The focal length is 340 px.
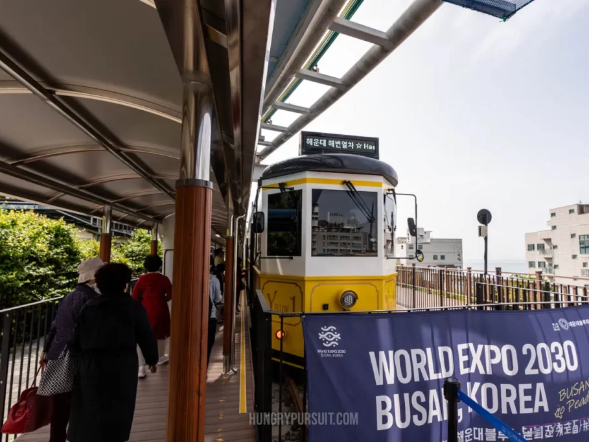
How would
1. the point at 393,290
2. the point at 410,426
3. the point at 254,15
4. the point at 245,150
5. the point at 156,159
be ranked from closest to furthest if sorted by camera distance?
the point at 254,15, the point at 410,426, the point at 245,150, the point at 156,159, the point at 393,290

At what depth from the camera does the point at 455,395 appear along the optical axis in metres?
2.08

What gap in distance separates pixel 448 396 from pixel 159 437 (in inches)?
110

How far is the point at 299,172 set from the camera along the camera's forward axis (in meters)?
5.11

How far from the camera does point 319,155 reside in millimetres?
5066

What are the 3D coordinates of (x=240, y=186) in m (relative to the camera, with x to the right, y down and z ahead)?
(-0.75, -0.49, 4.78)

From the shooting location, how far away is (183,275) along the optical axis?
1990mm

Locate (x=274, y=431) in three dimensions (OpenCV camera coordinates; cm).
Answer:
(-22, 238, 385)

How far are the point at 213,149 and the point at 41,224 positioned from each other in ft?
28.0

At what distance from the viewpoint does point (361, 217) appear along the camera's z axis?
5091 mm

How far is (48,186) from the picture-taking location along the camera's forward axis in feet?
14.8

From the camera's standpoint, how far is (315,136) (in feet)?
19.3

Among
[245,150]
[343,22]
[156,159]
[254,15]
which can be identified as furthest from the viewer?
[343,22]

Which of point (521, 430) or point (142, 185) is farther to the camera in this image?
point (142, 185)

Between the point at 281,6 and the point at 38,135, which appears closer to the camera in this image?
the point at 38,135

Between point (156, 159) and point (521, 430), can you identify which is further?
point (156, 159)

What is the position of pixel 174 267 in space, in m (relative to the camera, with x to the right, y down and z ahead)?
(-0.69, 0.27, 1.97)

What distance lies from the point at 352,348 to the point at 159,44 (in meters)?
2.45

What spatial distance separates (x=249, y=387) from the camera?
4.60 m

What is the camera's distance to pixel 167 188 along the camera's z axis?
19.2 feet

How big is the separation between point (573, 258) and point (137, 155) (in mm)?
71052

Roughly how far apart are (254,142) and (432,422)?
8.78ft

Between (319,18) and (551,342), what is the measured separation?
24.1 ft
